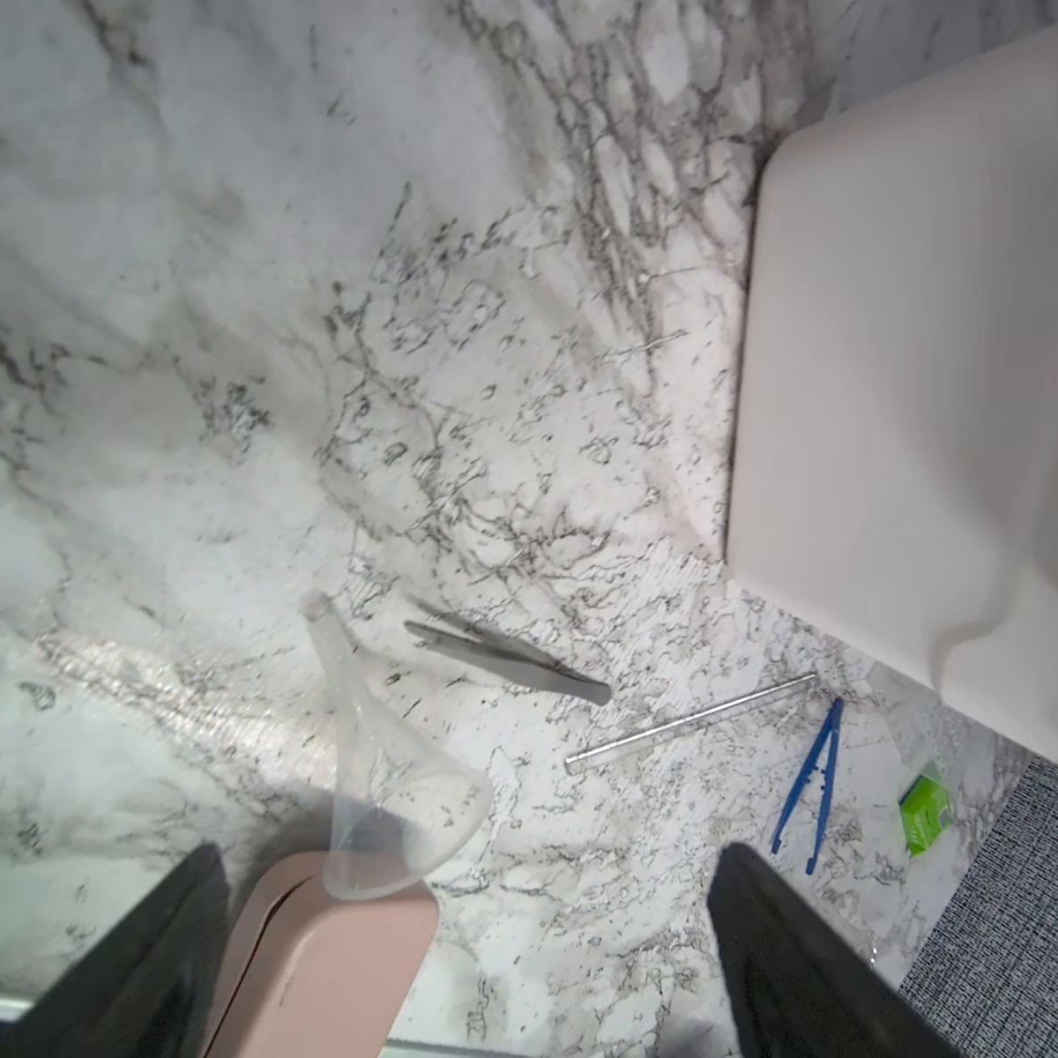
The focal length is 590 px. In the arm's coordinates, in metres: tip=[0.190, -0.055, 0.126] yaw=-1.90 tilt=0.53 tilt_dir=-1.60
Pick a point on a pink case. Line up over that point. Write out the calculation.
Pink case: pixel (329, 961)
Where the gripper would land: (278, 601)
Error right in the picture ≈ -0.002 m
Error up in the picture ≈ -0.108 m
Picture right, in the arm's axes = (cos(yaw), sin(yaw)) = (cos(-1.90), sin(-1.90)) = (-0.323, -0.946)
Picture up, in the arm's axes = (-sin(yaw), cos(yaw)) = (0.946, -0.323)
Move = error right × picture right + error up × picture up = -0.002 × (-0.323, -0.946) + (-0.108) × (0.946, -0.323) = (-0.102, 0.037) m
New position = tip + move = (0.190, -0.055) + (-0.102, 0.037) = (0.088, -0.018) m
Length of the move = √((-0.102)² + 0.037²) = 0.109 m
Lined up already (within 0.02 m)? 0.109 ≥ 0.02, so no
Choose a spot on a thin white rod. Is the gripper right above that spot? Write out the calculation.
Thin white rod: pixel (690, 720)
Where the gripper would land: (278, 601)
Error right in the picture ≈ 0.209 m
Error up in the picture ≈ -0.108 m
Picture right, in the arm's axes = (cos(yaw), sin(yaw)) = (cos(-1.90), sin(-1.90)) = (-0.323, -0.946)
Picture up, in the arm's axes = (-sin(yaw), cos(yaw)) = (0.946, -0.323)
Move = error right × picture right + error up × picture up = 0.209 × (-0.323, -0.946) + (-0.108) × (0.946, -0.323) = (-0.170, -0.163) m
New position = tip + move = (0.190, -0.055) + (-0.170, -0.163) = (0.020, -0.218) m
Length of the move = √((-0.170)² + (-0.163)²) = 0.236 m
Lined up (within 0.02 m)? 0.236 ≥ 0.02, so no
